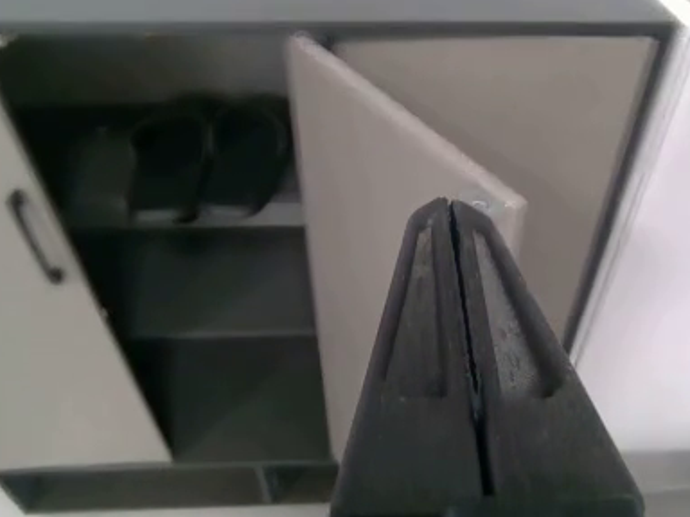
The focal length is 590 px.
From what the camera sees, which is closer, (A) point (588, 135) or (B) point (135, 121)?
(A) point (588, 135)

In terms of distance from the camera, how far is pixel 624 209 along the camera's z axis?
1.446 feet

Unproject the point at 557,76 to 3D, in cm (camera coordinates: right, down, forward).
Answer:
(13.8, -11.8, 36.6)

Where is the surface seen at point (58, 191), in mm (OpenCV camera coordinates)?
(-245, -58, 528)

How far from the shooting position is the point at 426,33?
1.152 feet

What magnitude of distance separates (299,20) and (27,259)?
0.31 m

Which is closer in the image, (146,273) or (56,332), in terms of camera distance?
(56,332)

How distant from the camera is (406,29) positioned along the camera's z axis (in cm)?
34.9

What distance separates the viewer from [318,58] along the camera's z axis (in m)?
0.32

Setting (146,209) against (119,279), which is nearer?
(146,209)

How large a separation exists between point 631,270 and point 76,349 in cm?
51.8

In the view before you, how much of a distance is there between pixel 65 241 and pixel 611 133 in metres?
0.43

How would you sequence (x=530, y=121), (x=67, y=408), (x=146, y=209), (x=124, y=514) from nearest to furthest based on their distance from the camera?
(x=530, y=121), (x=146, y=209), (x=67, y=408), (x=124, y=514)

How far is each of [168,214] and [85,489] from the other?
1.793ft

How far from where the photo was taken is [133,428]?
69.2 centimetres

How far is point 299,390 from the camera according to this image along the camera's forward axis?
80.4cm

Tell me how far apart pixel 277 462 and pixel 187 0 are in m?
0.56

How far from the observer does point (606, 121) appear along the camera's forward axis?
0.39m

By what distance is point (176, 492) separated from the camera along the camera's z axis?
0.85 m

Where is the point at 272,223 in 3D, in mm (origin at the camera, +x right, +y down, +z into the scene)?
(-91, -45, 768)

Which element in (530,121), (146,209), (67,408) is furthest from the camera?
(67,408)

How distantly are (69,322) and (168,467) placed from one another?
0.29 m

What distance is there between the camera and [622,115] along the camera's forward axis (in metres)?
0.38
